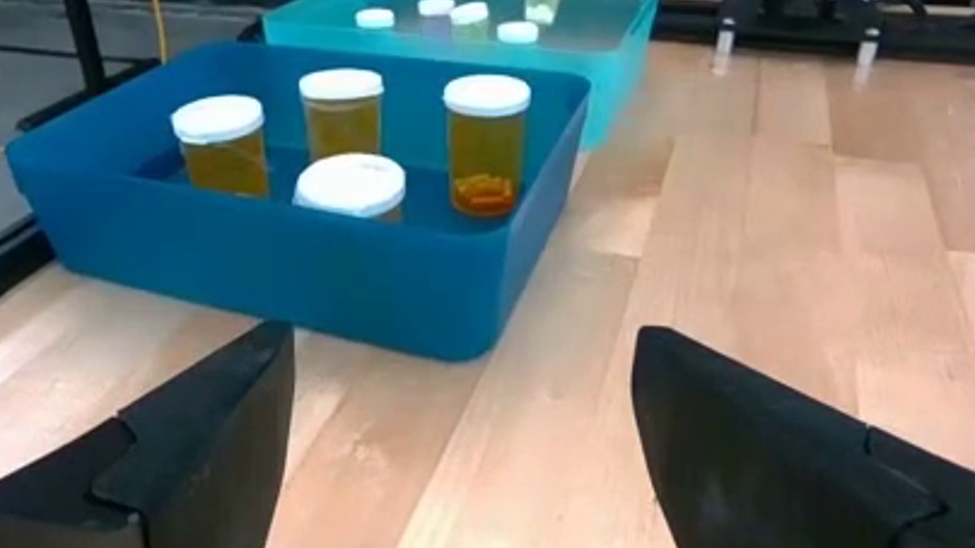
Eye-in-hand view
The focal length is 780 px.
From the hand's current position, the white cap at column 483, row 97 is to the right.
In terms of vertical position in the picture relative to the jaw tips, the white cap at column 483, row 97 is further up.
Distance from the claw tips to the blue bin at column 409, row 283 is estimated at 19.9 centimeters.
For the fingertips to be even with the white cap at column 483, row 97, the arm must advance 31.3 centimeters.
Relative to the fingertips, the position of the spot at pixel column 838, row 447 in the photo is lower.
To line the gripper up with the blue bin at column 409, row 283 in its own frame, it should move 0.6 centimeters left and 6.9 centimeters down.
